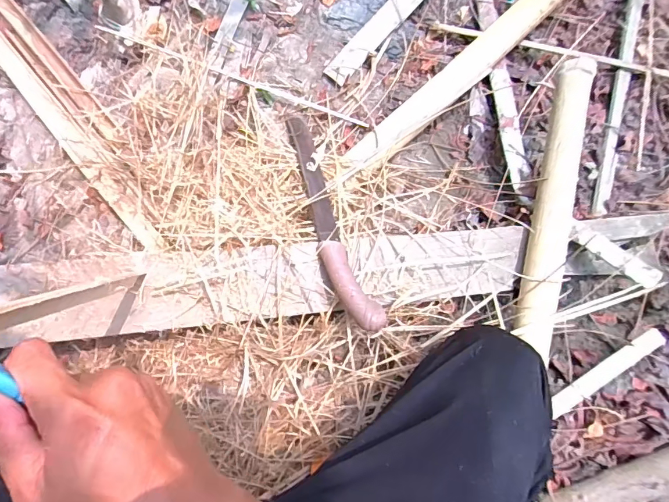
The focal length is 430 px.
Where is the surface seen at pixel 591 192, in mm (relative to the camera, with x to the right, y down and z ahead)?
(433, -101, 778)

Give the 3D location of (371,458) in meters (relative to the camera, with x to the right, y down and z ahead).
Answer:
(0.034, 0.202, 0.429)

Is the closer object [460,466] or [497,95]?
[460,466]

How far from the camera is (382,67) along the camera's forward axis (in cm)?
80.1

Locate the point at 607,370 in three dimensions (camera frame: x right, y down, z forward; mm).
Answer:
(394, 173, 673)

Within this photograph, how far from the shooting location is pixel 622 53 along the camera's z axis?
33.22 inches

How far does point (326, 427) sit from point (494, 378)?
0.277 meters

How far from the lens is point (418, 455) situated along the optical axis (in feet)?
1.382

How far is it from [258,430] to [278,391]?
6.2 centimetres

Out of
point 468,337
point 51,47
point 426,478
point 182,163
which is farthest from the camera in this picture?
point 51,47

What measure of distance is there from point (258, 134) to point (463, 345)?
45.8cm

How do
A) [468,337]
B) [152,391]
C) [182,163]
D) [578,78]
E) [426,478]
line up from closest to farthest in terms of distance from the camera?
[152,391], [426,478], [468,337], [182,163], [578,78]

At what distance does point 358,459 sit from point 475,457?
0.358ft

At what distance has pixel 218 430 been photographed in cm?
61.8

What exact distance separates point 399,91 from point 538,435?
1.905 ft

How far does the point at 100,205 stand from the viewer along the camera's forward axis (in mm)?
685

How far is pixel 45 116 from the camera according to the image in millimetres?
696

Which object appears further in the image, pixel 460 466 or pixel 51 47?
pixel 51 47

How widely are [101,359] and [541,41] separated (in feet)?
3.164

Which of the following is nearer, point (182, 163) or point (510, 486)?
point (510, 486)

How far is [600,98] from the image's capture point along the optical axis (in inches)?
32.84

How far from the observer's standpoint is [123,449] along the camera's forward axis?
0.637 feet

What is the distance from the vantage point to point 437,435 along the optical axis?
1.411 feet
